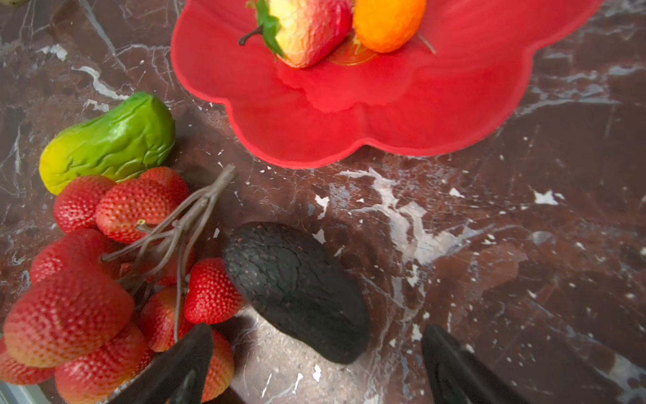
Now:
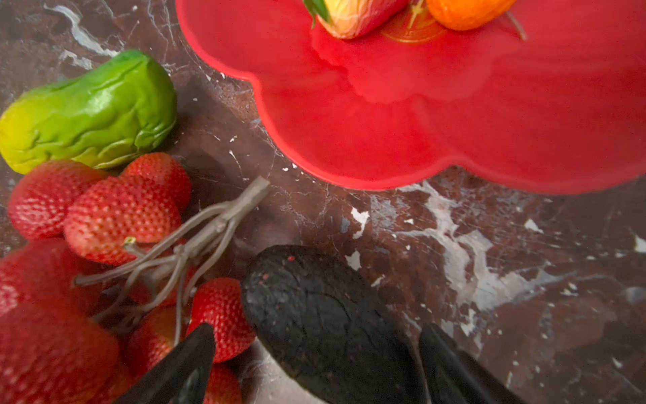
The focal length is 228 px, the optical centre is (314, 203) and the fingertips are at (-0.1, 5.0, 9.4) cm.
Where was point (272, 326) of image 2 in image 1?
[246, 275]
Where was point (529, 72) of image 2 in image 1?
[437, 77]
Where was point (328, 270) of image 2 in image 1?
[287, 233]
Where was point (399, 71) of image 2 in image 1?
[346, 87]
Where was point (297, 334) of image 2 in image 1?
[263, 277]
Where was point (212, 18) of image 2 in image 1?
[197, 63]
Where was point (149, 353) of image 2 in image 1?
[156, 317]
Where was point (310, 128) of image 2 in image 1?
[275, 134]
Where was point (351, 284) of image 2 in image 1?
[305, 242]
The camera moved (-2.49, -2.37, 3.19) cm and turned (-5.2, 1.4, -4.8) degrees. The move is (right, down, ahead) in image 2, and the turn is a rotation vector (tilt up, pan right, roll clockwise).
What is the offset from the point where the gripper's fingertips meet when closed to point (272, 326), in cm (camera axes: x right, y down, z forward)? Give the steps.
In image 1: (246, 275)
Lens distortion: small
Corrected for the turn = (246, 275) rotated by (5.2, -1.4, 4.8) degrees = (237, 247)
Disparity in y = 247 - 326 = -79 px
Pixels from centre = 247 - 203 = 44 px
Depth = (focal length * move down - pixels from centre * move ahead) / disparity = (228 * (-2.37) - 44 * 3.19) / (-79) = (-540.36 - 140.36) / (-79) = -680.72 / (-79) = 8.6 cm
Right of the camera ~ -1.6 cm
Down from the camera ~ 4.3 cm
Offset = (right, down, depth) - fingertips = (-1.6, 4.3, 8.6) - (-0.1, 5.0, 9.4) = (-1.5, -0.7, -0.8) cm
Between the fingers? yes
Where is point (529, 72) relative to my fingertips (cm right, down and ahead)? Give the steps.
In image 1: (437, 77)
Lens distortion: small
Corrected for the turn = (437, 77) rotated by (5.2, -1.4, 4.8) degrees = (448, 62)
Disparity in x = 448 - 529 = -81 px
Pixels from centre = 448 - 314 = 134 px
Depth = (focal length * move right - pixels from centre * move ahead) / disparity = (228 * (-2.49) - 134 * 3.19) / (-81) = (-567.72 - 427.46) / (-81) = -995.18 / (-81) = 12.3 cm
Right of the camera ~ 11.7 cm
Down from the camera ~ -6.6 cm
Offset = (right, down, depth) - fingertips = (11.7, -6.6, 12.3) - (-0.1, 5.0, 9.4) = (11.8, -11.6, 2.9) cm
Between the fingers? no
